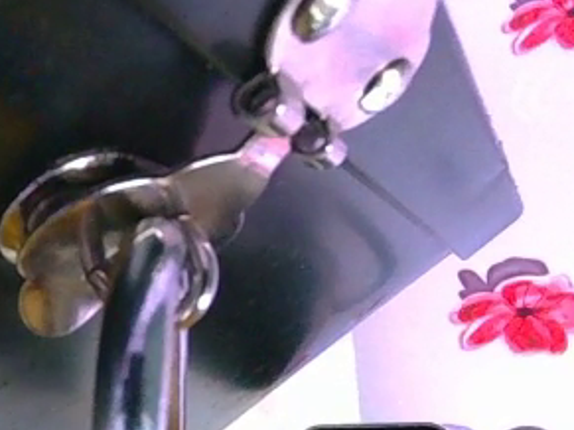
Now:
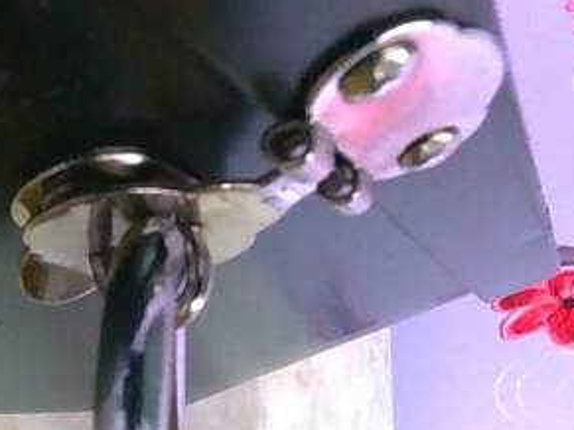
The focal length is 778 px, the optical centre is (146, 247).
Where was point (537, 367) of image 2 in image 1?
[497, 376]
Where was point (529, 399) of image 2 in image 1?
[492, 407]
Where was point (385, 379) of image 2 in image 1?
[351, 397]
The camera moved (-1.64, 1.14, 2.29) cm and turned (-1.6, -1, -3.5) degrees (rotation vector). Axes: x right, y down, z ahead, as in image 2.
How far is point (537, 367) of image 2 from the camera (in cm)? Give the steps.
Same point in image 1: (497, 376)
Lens distortion: small
Corrected for the turn = (497, 376) rotated by (1.6, 1, 3.5) degrees = (504, 376)
Shift in x = 504 - 537 = -33 px
Pixels from centre = 504 - 146 = 358 px
Depth = (focal length * move right - pixels from centre * move ahead) / shift = (778 * (-1.64) - 358 * 2.29) / (-33) = (-1275.92 - 819.82) / (-33) = -2095.74 / (-33) = 63.5 cm
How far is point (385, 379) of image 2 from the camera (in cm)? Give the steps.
Same point in image 1: (351, 397)
Lens distortion: small
Corrected for the turn = (351, 397) rotated by (1.6, 1, 3.5) degrees = (356, 388)
Shift in x = 356 - 385 = -29 px
Pixels from centre = 356 - 146 = 210 px
Depth = (focal length * move right - pixels from centre * move ahead) / shift = (778 * (-1.64) - 210 * 2.29) / (-29) = (-1275.92 - 480.9) / (-29) = -1756.82 / (-29) = 60.6 cm
